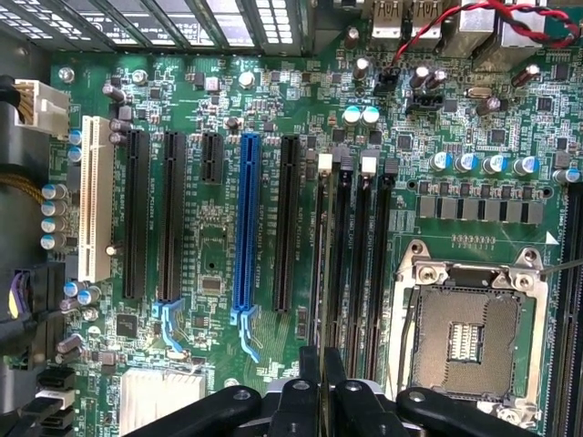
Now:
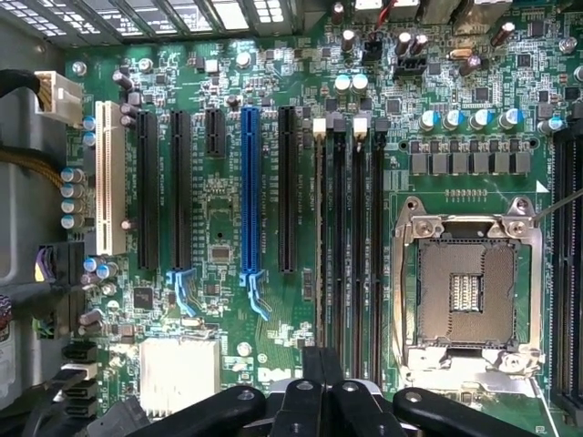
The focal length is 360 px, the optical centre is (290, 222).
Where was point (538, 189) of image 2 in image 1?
[548, 241]
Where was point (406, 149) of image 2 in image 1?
[414, 189]
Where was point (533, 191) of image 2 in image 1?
[542, 242]
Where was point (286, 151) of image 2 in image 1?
[287, 184]
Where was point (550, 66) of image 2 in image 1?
[571, 112]
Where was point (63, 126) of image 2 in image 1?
[46, 136]
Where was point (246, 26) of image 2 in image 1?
[251, 44]
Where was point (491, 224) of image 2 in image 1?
[497, 274]
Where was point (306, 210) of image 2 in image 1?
[305, 246]
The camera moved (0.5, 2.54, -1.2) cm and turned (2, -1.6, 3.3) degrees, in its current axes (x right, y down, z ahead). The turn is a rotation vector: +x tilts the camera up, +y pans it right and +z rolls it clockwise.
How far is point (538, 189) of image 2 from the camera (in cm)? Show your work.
In image 1: (548, 241)
Lens distortion: small
With the camera's turn undone = (548, 241) rotated by (-2, 1.6, -3.3) degrees = (565, 239)
Disparity in y = 239 - 189 = 50 px
Pixels from centre = 239 - 222 = 17 px
Depth = (focal length × move down - pixels from centre × move ahead) / disparity = (360 × 2.54 - 17 × (-1.2)) / 50 = (914.4 - (-20.4)) / 50 = 934.8 / 50 = 18.7 cm
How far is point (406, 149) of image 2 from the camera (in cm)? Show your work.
In image 1: (414, 189)
Lens distortion: small
With the camera's turn undone = (414, 189) rotated by (-2, 1.6, -3.3) degrees = (423, 194)
Disparity in y = 194 - 149 = 45 px
Pixels from centre = 194 - 222 = -28 px
Depth = (focal length × move down - pixels from centre × move ahead) / disparity = (360 × 2.54 - (-28) × (-1.2)) / 45 = (914.4 - 33.6) / 45 = 880.8 / 45 = 19.6 cm
